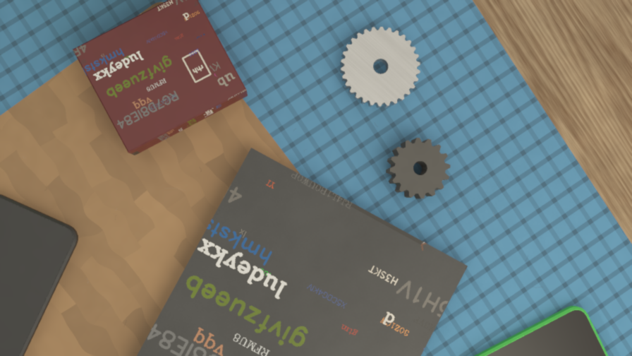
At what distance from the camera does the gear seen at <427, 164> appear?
52.2 centimetres
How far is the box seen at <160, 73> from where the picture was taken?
50.2 centimetres
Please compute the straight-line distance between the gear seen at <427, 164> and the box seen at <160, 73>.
19.1 centimetres
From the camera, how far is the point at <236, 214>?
51.6 centimetres
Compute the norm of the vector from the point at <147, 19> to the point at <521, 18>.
102.4 centimetres
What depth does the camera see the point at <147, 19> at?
50.3 centimetres
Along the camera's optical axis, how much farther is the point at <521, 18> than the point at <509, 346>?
85.4 centimetres
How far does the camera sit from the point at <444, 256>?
52.4 centimetres
